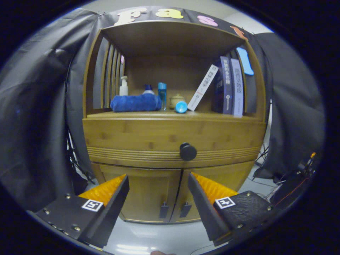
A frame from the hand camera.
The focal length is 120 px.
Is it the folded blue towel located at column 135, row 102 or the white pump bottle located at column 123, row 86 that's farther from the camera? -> The white pump bottle.
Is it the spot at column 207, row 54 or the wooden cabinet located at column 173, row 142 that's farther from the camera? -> The spot at column 207, row 54.
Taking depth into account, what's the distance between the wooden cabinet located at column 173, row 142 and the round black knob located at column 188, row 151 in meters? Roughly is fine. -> 0.04 m.
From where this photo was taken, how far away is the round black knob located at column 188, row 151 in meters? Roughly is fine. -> 0.23 m.
